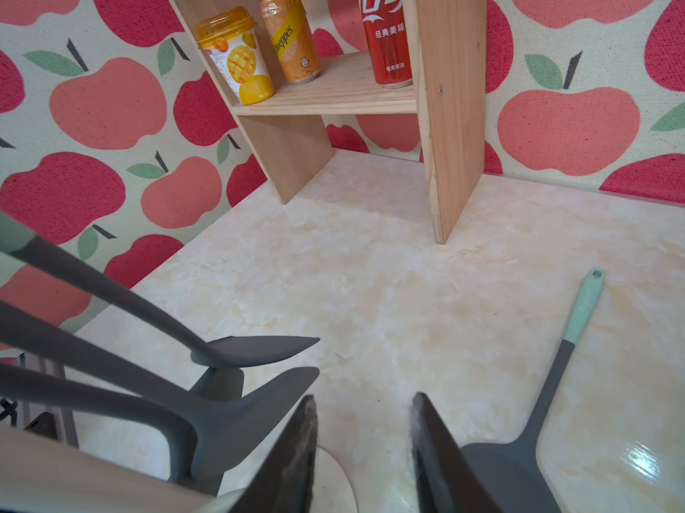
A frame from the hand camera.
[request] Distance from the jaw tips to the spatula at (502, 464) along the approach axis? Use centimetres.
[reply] 9.0cm
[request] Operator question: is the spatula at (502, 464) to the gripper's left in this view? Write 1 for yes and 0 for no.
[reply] 0
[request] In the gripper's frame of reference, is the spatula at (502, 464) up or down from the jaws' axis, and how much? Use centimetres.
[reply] Down 19.3cm
